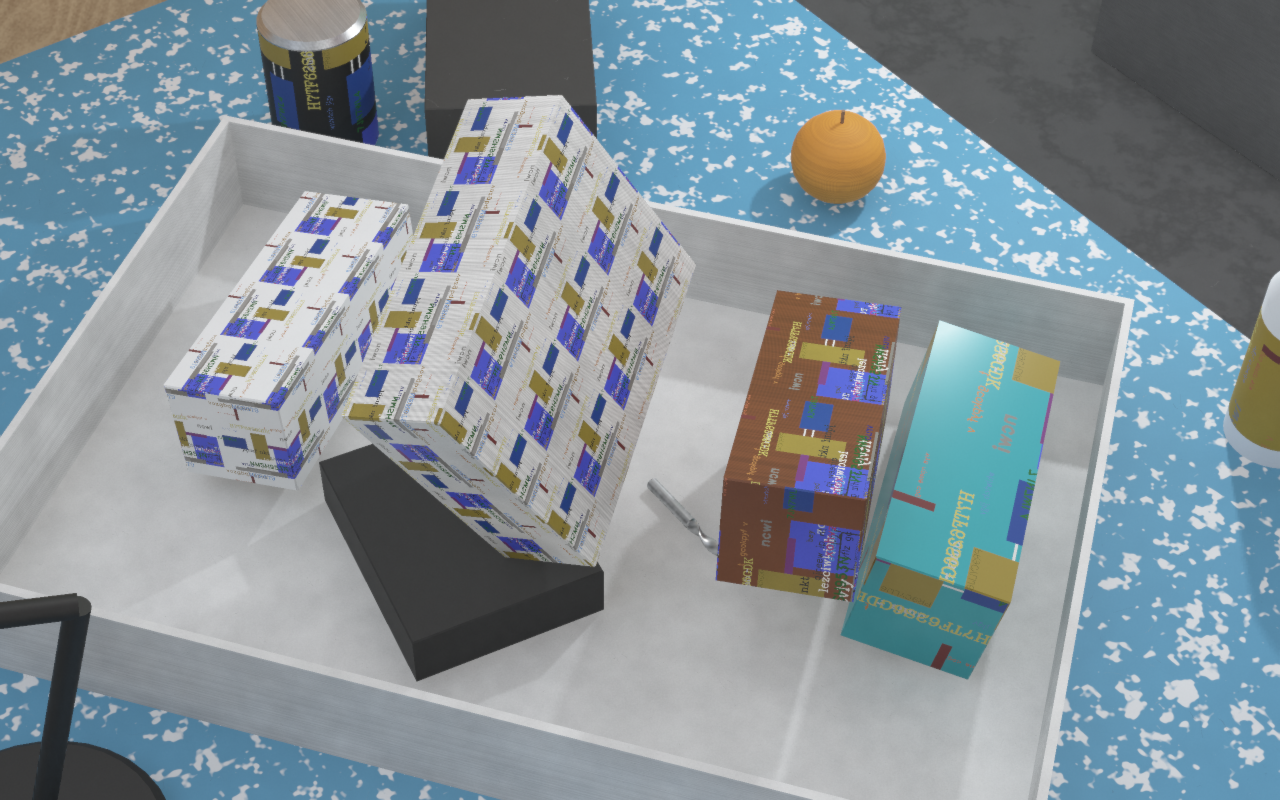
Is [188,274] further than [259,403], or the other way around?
[188,274]

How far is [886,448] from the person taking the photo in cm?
121.7

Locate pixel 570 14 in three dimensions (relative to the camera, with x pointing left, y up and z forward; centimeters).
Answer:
(4.8, 26.9, 138.3)

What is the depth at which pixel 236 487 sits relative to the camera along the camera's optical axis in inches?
46.79

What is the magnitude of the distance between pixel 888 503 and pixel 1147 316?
31.7 centimetres

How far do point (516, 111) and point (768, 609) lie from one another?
1.040 feet

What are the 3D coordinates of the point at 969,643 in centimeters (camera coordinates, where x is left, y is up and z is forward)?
(-17.9, -13.2, 107.6)

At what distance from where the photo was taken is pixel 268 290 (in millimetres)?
1194

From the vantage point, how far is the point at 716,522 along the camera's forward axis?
1.175 metres

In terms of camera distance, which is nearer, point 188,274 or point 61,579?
point 61,579

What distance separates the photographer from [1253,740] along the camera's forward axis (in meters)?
1.078

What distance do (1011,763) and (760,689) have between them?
0.140 meters

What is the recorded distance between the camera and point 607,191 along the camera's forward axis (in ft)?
3.511

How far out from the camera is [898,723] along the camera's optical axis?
107.9 centimetres

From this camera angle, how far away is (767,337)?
3.687 feet

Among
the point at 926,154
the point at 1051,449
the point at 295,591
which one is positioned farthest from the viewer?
the point at 926,154

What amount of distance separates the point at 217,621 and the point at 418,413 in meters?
0.236
